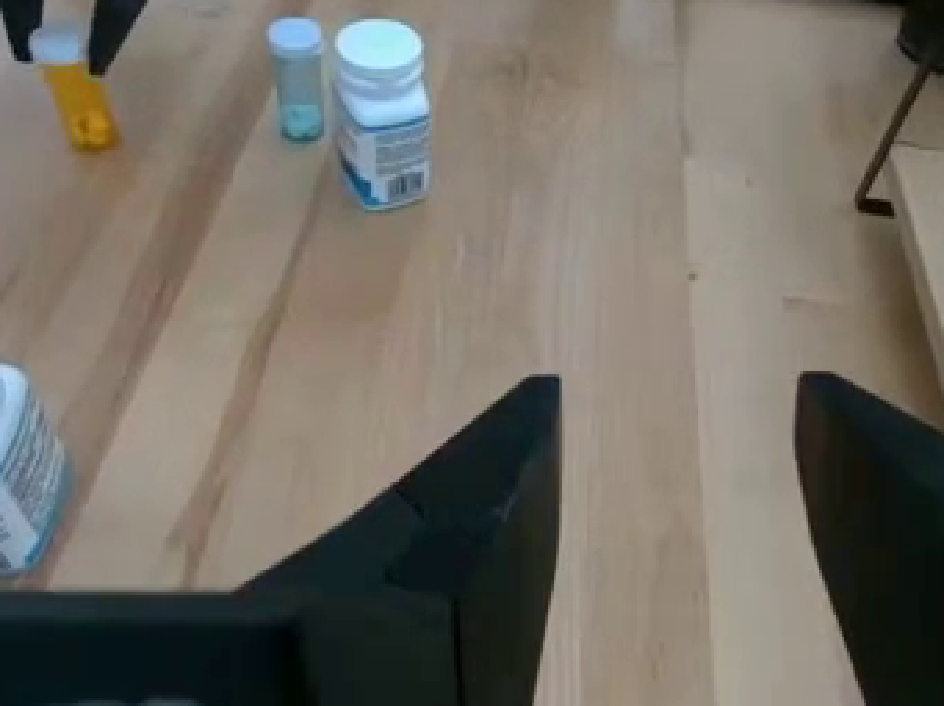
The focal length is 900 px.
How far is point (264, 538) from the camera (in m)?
0.328
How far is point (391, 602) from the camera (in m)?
0.055
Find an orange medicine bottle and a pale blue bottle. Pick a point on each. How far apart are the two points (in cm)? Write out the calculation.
Orange medicine bottle: at (53, 42), depth ≈ 40.6 cm
Pale blue bottle: at (294, 31), depth ≈ 43.9 cm
Offset in the image plane ≈ 10.1 cm
Depth offset = 43.9 − 40.6 = 3.3 cm
Straight-line distance = √(offset in the image plane² + depth offset²) = √(10.1² + 3.3²) = 10.6 cm
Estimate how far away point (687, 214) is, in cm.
48.0
